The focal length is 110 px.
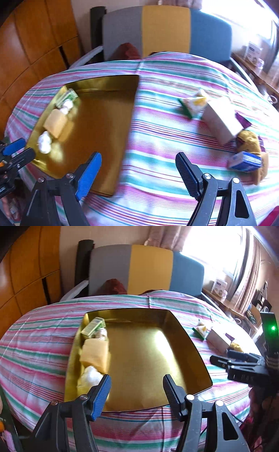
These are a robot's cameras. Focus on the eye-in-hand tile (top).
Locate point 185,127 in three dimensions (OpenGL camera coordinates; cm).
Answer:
(10.6, -3.1, -23.8)

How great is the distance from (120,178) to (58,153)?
0.17 m

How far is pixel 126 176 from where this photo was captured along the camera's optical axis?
17.3cm

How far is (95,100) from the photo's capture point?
31.4 cm

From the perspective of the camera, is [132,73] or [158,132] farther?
[132,73]

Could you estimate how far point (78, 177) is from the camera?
0.07 metres

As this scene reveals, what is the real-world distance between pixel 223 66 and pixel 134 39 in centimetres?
71.6

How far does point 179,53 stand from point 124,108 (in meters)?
0.36

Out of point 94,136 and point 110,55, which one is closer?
point 94,136

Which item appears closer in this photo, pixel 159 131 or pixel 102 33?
pixel 159 131

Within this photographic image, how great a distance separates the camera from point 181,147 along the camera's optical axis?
20.6 centimetres

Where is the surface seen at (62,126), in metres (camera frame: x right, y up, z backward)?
(-0.211, -0.032, -0.250)

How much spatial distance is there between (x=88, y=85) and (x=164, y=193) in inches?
14.03

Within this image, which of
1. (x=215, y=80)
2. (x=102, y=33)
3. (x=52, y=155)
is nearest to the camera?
(x=52, y=155)

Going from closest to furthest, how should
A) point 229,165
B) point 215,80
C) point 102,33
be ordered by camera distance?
point 229,165
point 215,80
point 102,33

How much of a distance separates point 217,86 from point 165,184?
1.214ft

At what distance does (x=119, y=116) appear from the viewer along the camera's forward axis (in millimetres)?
267

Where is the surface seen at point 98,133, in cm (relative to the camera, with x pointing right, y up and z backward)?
(-9.4, -4.6, -23.9)

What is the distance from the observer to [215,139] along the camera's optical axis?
0.695 ft

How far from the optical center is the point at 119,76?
0.29m

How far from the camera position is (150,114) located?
0.863 ft

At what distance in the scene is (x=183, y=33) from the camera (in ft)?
2.10

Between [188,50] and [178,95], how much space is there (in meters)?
0.67
